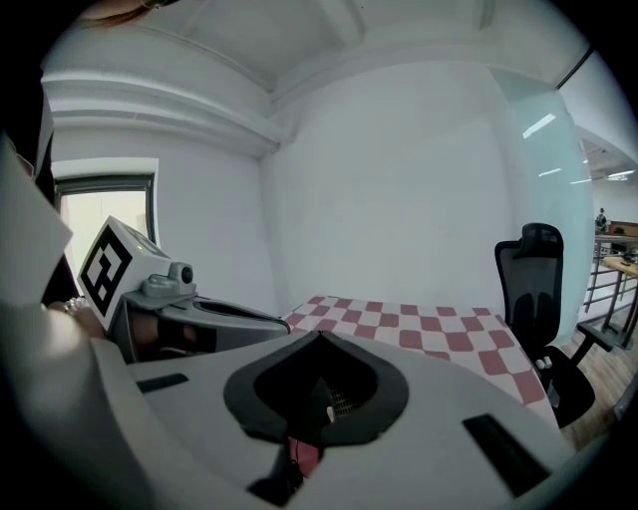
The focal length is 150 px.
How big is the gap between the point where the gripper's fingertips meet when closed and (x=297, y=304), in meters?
1.601

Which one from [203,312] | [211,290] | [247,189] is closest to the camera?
[203,312]

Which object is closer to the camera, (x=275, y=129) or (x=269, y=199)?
(x=275, y=129)

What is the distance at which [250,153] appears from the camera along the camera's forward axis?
4.482 feet

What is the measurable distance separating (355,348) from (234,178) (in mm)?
1678

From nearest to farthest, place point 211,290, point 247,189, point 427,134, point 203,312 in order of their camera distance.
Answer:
point 203,312 → point 427,134 → point 211,290 → point 247,189

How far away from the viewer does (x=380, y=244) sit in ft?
3.564

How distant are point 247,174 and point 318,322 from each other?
5.258 feet

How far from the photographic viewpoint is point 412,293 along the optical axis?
102.8 cm

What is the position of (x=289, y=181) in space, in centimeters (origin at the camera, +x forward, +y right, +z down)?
(136.9, -30.6, -71.0)

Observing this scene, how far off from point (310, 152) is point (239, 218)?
90.9cm

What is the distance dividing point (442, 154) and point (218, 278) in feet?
6.448

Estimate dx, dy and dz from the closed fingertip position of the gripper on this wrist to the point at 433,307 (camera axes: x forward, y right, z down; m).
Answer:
(0.385, 0.444, 0.153)

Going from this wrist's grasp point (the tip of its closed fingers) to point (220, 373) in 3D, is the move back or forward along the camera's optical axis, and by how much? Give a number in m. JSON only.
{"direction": "back", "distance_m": 0.061}

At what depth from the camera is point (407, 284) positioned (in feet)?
3.404

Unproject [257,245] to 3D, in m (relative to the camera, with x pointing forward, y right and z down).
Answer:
(1.540, -0.677, -0.097)

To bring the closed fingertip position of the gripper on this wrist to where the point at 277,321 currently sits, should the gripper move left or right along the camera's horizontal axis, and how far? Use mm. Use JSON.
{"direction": "left", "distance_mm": 33}

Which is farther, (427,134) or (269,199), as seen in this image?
(269,199)

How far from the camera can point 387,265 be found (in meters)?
1.089

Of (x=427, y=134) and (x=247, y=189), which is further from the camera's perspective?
(x=247, y=189)

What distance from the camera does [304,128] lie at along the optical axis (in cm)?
118.4

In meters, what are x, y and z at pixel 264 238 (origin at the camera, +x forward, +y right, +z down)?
(1.626, -0.632, -0.180)

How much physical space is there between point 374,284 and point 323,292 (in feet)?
1.615

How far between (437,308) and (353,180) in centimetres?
100.7

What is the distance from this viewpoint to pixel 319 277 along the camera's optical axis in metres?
1.403

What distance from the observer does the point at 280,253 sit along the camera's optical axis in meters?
1.593

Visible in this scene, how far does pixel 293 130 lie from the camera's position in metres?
1.244
